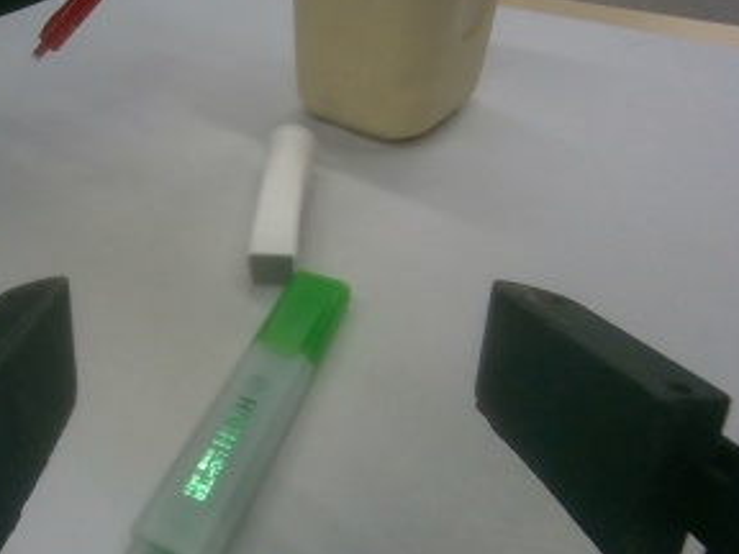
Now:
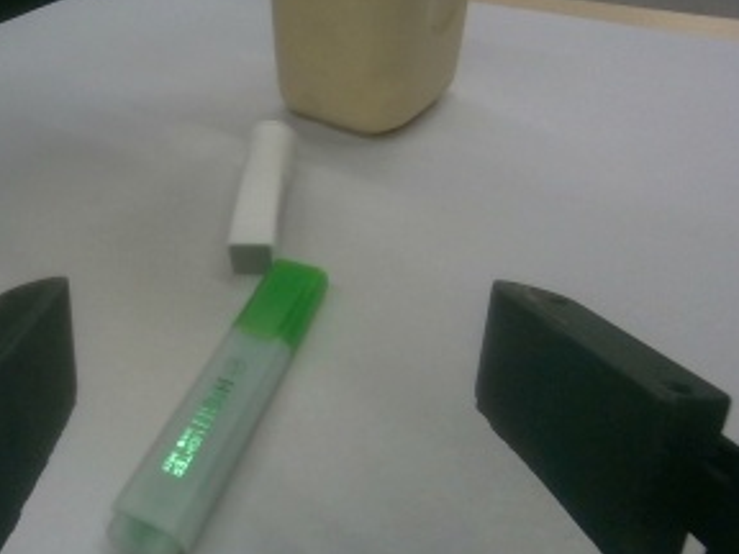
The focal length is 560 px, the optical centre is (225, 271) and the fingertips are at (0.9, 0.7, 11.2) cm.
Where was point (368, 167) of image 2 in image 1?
[388, 174]
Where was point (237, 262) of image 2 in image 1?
[257, 272]
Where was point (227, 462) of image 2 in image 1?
[249, 485]
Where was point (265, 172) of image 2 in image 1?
[285, 179]
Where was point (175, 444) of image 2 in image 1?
[196, 467]
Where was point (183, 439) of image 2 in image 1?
[204, 461]
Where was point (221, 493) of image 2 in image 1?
[244, 517]
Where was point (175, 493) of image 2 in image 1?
[197, 519]
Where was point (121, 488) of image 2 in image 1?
[140, 511]
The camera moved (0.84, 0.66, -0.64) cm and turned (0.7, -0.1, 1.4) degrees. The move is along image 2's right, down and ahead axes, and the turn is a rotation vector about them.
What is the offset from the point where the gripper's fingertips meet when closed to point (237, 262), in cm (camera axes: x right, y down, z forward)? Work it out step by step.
In image 1: (257, 272)
Lens distortion: small
With the camera's turn undone = (257, 272) rotated by (-0.7, 0.1, -1.4) degrees = (258, 278)
Parallax in x = 258 - 237 = 21 px
Pixels from centre = 258 - 225 = 33 px
Depth = (focal length * move right - pixels from centre * move ahead) / parallax = (560 * 0.84 - 33 * (-0.64)) / 21 = (470.4 - (-21.12)) / 21 = 491.52 / 21 = 23.4 cm
Right of the camera = (x - centre x) * depth / focal length = (237 - 225) * 23.4 / 560 = 0.5 cm
Down from the camera = (y - centre y) * depth / focal length = (262 - 271) * 23.4 / 560 = -0.4 cm
Offset = (right, down, depth) - fingertips = (0.5, -0.4, 23.4) - (0.9, 0.7, 11.2) = (-0.4, -1.1, 12.2) cm
If I closed now, would that point be between the fingertips? no
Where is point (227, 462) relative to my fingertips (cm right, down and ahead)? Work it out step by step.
In image 1: (249, 485)
Lens distortion: small
With the camera's turn undone = (249, 485) rotated by (-0.7, 0.1, -1.4) degrees = (255, 492)
Parallax in y = 492 - 462 = 30 px
Pixels from centre = 492 - 271 = 221 px
Depth = (focal length * move down - pixels from centre * move ahead) / parallax = (560 * 0.66 - 221 * (-0.64)) / 30 = (369.6 - (-141.44)) / 30 = 511.04 / 30 = 17.0 cm
Right of the camera = (x - centre x) * depth / focal length = (227 - 225) * 17.0 / 560 = 0.1 cm
Down from the camera = (y - centre y) * depth / focal length = (462 - 271) * 17.0 / 560 = 5.8 cm
Offset = (right, down, depth) - fingertips = (0.1, 5.8, 17.0) - (0.9, 0.7, 11.2) = (-0.8, 5.1, 5.8) cm
If I closed now, would that point be between the fingertips? no
